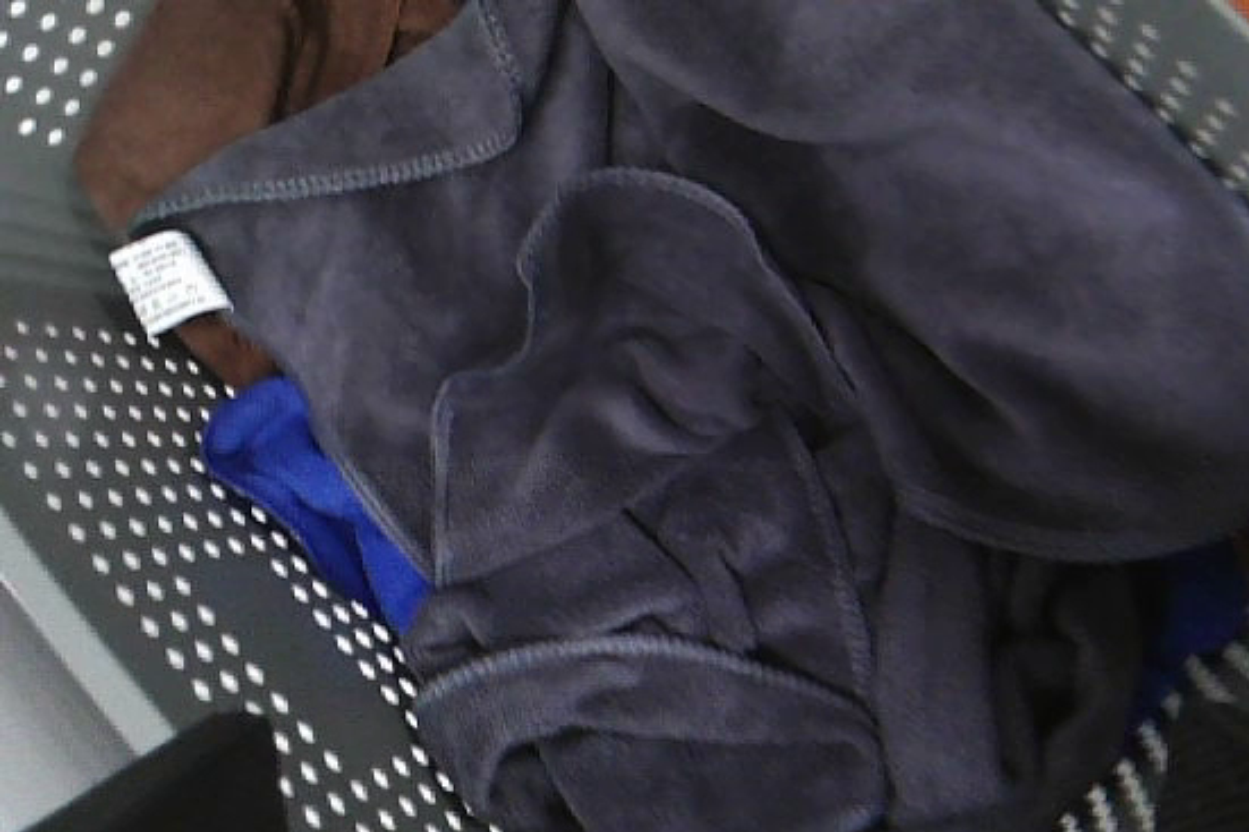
With the gripper opened to 4 cm, will the small white tag fit between the fingers? -> Yes.
What's the camera depth reading for the small white tag? -> 34.4 cm.
Distance of the bright blue cloth @ column 259, row 447 relative to the dark navy-grey soft cloth towel @ column 774, row 352? -> 16.2 cm.
Report the point-to-point distance between the brown cloth @ column 214, row 69 and the small white tag @ column 168, row 282. -> 6.6 cm.
